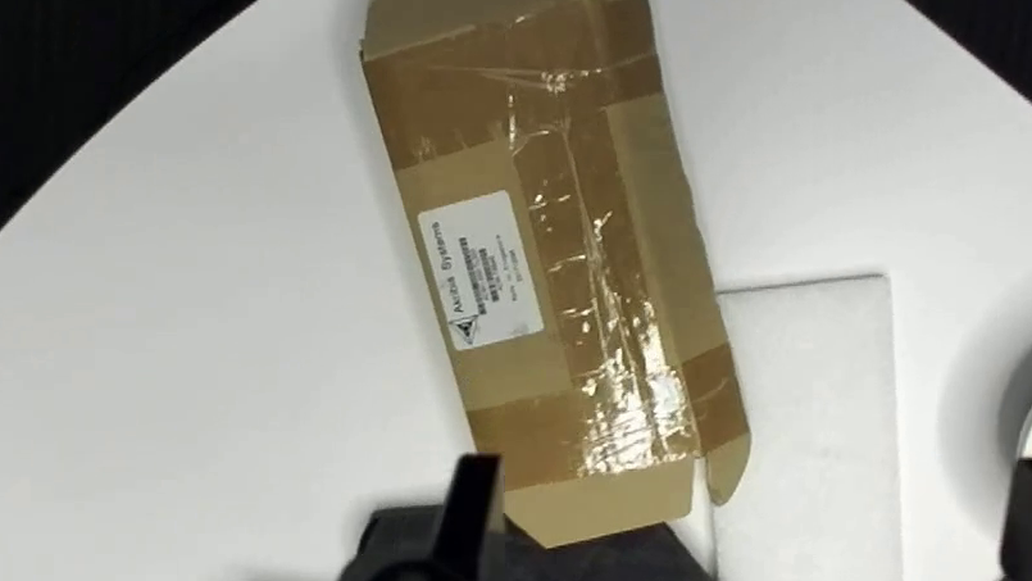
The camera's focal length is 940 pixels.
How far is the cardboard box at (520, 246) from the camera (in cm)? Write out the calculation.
Physical size ~ 14.5 cm
Edges: (425, 269), (691, 206)
Apparent size = sqrt((691 - 425)**2 + (269 - 206)**2) = 273 px
Distance = focal length * physical size / apparent size = 940 * 14.5 / 273 = 49.9 cm
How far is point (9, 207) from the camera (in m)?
1.260
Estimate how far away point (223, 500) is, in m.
0.574
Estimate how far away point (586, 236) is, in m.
0.488
